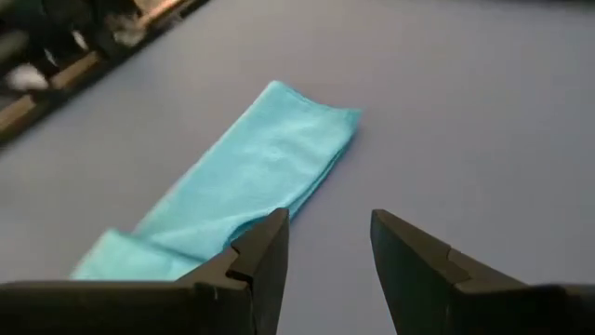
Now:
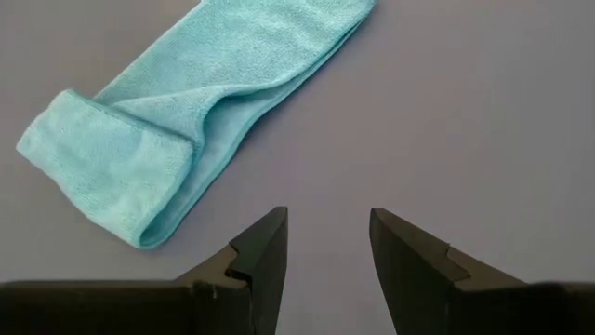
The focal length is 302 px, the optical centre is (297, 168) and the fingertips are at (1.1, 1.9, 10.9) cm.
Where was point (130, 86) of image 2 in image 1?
[161, 219]
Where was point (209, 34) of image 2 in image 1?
[224, 169]
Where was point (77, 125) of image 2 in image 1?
[119, 262]
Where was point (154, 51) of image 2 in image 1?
[180, 189]
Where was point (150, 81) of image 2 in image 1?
[177, 214]
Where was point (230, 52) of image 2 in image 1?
[242, 182]
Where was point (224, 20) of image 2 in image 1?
[235, 156]
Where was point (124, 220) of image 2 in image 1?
out of view
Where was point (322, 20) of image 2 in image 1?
[313, 149]
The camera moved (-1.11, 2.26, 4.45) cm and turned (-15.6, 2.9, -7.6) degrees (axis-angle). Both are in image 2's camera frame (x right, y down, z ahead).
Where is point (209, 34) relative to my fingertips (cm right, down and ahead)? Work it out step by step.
Same point in image 1: (224, 169)
Lens distortion: small
Without the rotation = (224, 169) rotated by (15.6, -2.9, 7.6) degrees = (210, 73)
Parallax in y = 73 - 34 = 39 px
Pixels from centre = 73 - 168 = -95 px
Depth = (focal length * move down - pixels from centre * move ahead) / parallax = (302 * 2.26 - (-95) * 4.45) / 39 = (682.52 - (-422.75)) / 39 = 1105.27 / 39 = 28.3 cm
Right of the camera = (x - centre x) * depth / focal length = (209 - 297) * 28.3 / 302 = -8.2 cm
Down from the camera = (y - centre y) * depth / focal length = (34 - 168) * 28.3 / 302 = -12.6 cm
From the fingertips = (right, down, depth) - fingertips = (-8.2, -12.6, 28.3) - (1.1, 1.9, 10.9) = (-9.3, -14.5, 17.4) cm
Would closing now pinch that exact spot? no
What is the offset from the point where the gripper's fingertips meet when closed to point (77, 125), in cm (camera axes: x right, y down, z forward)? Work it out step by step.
Same point in image 1: (119, 262)
Lens distortion: small
Without the rotation = (119, 262) rotated by (15.6, -2.9, 7.6) degrees = (99, 154)
Parallax in y = 154 - 125 = 29 px
Pixels from centre = 154 - 168 = -14 px
Depth = (focal length * move down - pixels from centre * move ahead) / parallax = (302 * 2.26 - (-14) * 4.45) / 29 = (682.52 - (-62.3)) / 29 = 744.82 / 29 = 25.7 cm
Right of the camera ~ -19.0 cm
Down from the camera ~ -3.8 cm
From the fingertips = (right, down, depth) - fingertips = (-19.0, -3.8, 25.7) - (1.1, 1.9, 10.9) = (-20.1, -5.7, 14.8) cm
Would closing now pinch that exact spot? no
